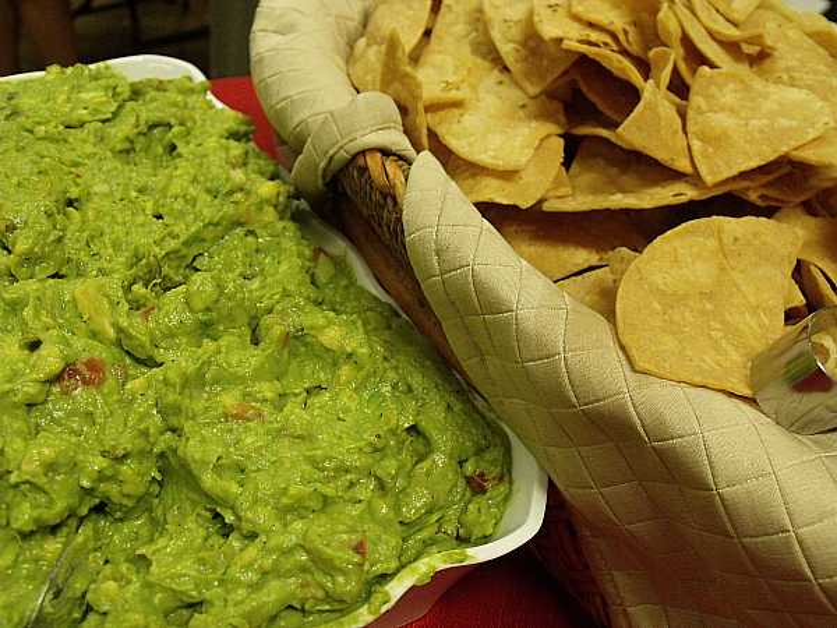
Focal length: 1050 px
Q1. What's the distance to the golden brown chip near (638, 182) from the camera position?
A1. About 15.3 inches

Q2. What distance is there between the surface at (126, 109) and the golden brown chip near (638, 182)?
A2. About 7.6 inches

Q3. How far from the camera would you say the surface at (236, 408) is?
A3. About 12.7 inches

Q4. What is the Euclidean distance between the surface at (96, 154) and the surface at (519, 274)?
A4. About 6.3 inches

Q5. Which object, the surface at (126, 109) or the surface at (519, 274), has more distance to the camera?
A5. The surface at (126, 109)

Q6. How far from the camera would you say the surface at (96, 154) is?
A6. About 14.8 inches

